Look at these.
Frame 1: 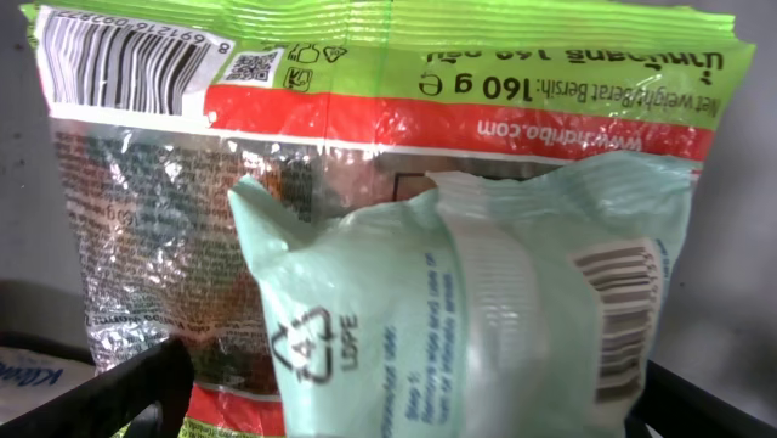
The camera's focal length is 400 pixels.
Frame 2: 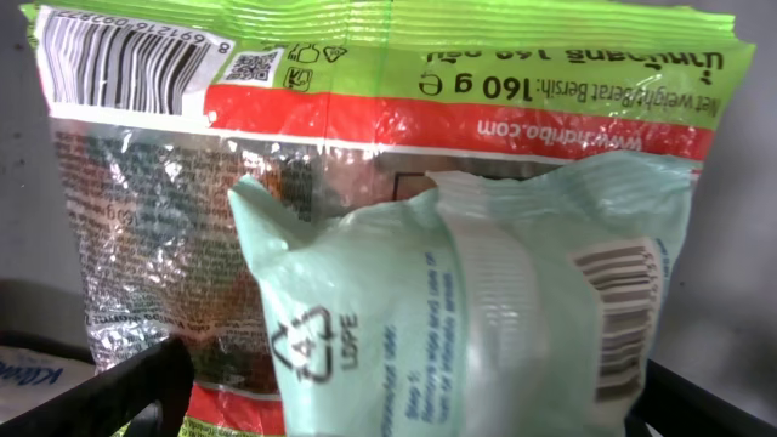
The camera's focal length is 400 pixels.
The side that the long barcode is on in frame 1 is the right.
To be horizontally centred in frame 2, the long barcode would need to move left.
